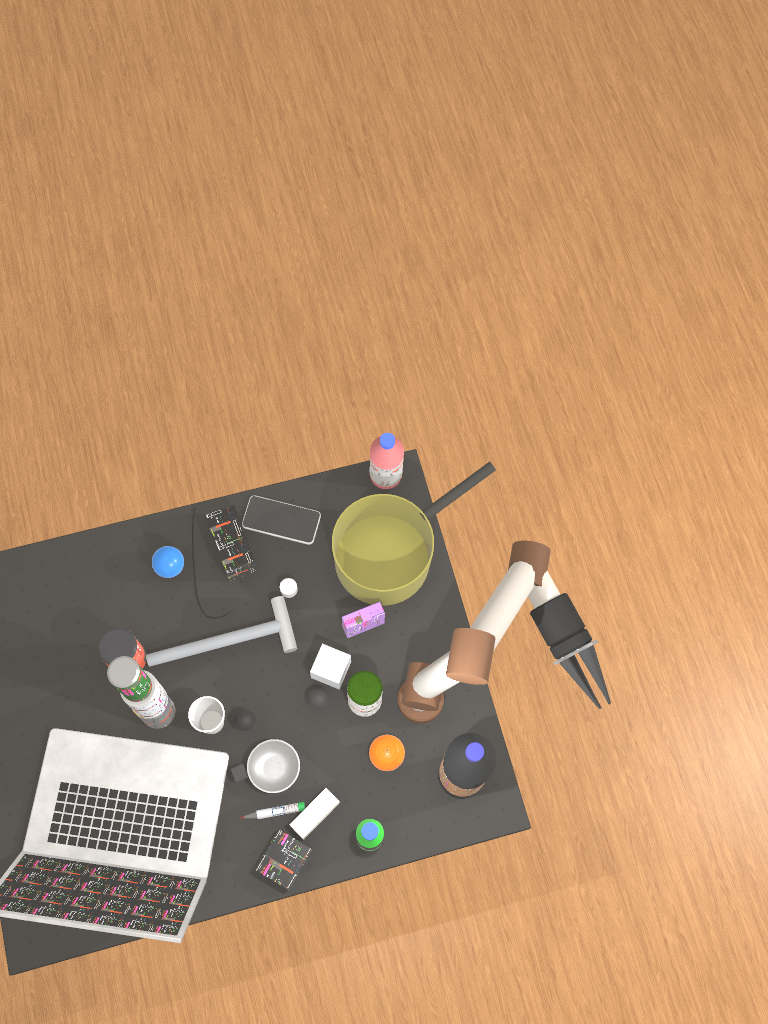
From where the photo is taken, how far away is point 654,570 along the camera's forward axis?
129.76 inches

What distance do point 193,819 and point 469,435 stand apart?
61.03 inches

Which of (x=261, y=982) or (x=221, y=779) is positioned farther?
(x=261, y=982)

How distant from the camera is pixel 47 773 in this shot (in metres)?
2.27

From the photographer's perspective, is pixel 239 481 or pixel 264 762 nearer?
pixel 264 762

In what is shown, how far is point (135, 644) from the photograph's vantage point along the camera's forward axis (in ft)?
7.39

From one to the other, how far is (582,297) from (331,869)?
2010 mm

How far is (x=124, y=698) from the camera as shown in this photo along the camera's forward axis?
208.3 centimetres

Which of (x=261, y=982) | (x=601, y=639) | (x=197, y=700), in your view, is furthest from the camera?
(x=601, y=639)

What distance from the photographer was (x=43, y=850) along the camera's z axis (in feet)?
7.27

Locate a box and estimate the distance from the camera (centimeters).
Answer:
(363, 619), 230.8 centimeters

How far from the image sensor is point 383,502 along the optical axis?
2390 millimetres

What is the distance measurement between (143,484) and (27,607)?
3.312ft

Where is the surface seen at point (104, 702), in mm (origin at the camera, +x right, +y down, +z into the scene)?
(-545, 371, 2324)

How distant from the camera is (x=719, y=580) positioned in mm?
3289

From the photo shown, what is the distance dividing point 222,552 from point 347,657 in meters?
0.32

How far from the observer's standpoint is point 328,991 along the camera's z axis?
9.577ft

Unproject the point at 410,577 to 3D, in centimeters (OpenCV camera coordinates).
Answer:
(5.4, 13.3, 241.5)
